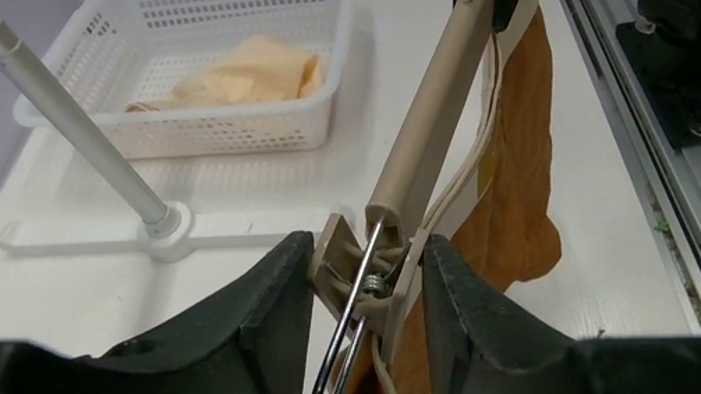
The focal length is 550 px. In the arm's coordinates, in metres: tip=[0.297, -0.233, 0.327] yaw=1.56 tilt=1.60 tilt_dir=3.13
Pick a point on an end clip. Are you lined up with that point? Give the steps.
End clip: at (358, 286)
Going straight down, the gripper lands at: (367, 242)
Error right in the image ~ -0.002 m
Error up in the image ~ -0.013 m
Image right, in the arm's axes = (cos(yaw), sin(yaw)) = (cos(1.56), sin(1.56)) = (0.011, 1.000)
Image up, in the arm's axes = (-sin(yaw), cos(yaw)) = (-1.000, 0.011)
Move = error right * image right + error up * image up = -0.002 * (0.011, 1.000) + (-0.013) * (-1.000, 0.011) = (0.013, -0.002) m
Goal = tip + move = (0.297, -0.233) + (0.013, -0.002) = (0.310, -0.235) m
Distance to move = sqrt(0.013**2 + (-0.002)**2) = 0.013 m
Lined up (within 0.02 m)? 0.013 < 0.02, so yes
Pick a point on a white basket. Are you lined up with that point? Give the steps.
White basket: at (233, 125)
Going straight down, the gripper lands at: (367, 242)
Error right in the image ~ -0.191 m
Error up in the image ~ 0.317 m
Image right, in the arm's axes = (cos(yaw), sin(yaw)) = (cos(1.56), sin(1.56)) = (0.011, 1.000)
Image up, in the arm's axes = (-sin(yaw), cos(yaw)) = (-1.000, 0.011)
Move = error right * image right + error up * image up = -0.191 * (0.011, 1.000) + 0.317 * (-1.000, 0.011) = (-0.319, -0.188) m
Goal = tip + move = (0.297, -0.233) + (-0.319, -0.188) = (-0.022, -0.421) m
Distance to move = sqrt((-0.319)**2 + (-0.188)**2) = 0.370 m
Lined up (within 0.02 m)? 0.370 >= 0.02, so no
